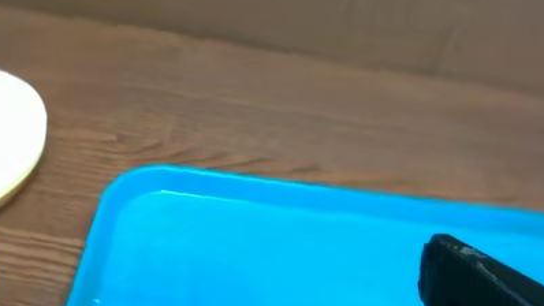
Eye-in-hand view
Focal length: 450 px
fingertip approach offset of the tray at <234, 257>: 15 cm
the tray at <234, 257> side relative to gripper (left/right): right
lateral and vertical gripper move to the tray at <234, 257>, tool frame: right: 2 cm and down: 16 cm
